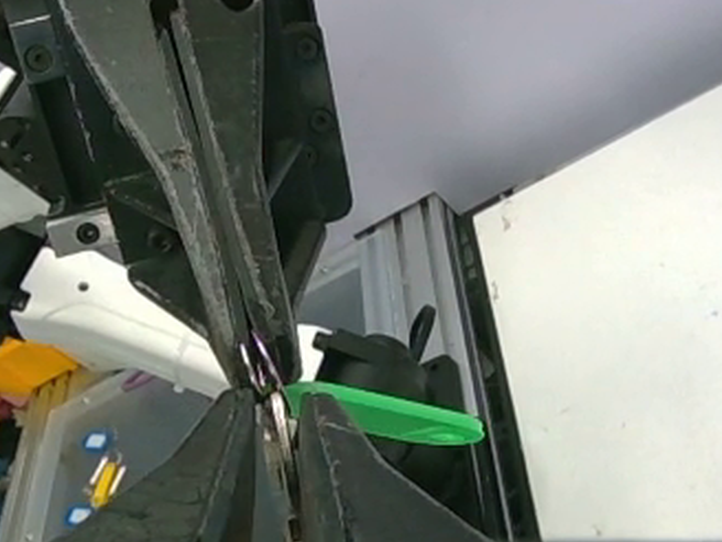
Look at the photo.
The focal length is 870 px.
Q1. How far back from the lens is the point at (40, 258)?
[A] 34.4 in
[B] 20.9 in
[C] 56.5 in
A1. B

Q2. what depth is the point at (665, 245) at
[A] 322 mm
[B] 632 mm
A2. B

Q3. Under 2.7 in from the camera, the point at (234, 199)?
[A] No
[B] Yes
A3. A

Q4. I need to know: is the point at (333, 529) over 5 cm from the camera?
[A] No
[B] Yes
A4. B

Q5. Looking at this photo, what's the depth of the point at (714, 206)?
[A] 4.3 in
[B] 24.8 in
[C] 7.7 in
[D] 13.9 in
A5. B

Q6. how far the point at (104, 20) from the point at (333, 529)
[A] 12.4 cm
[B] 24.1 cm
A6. A

